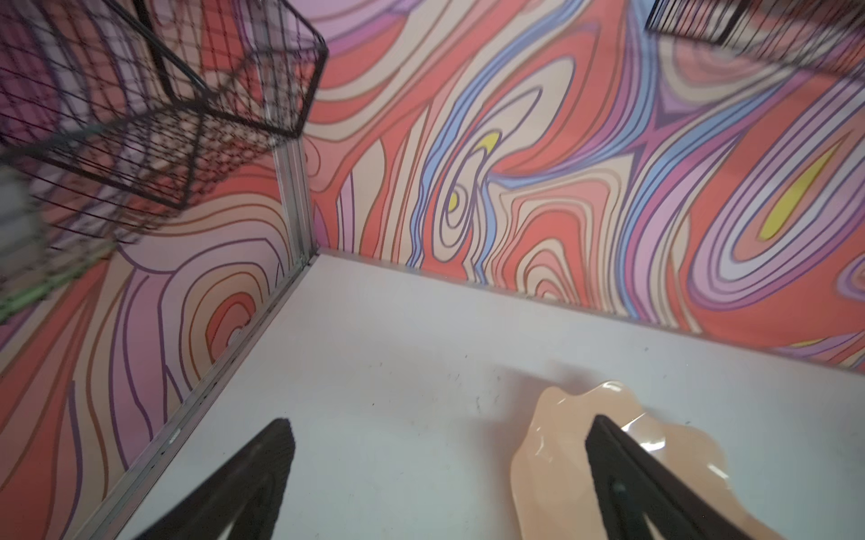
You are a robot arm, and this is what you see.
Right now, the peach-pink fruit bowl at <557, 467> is 12.3 inches from the gripper tips.
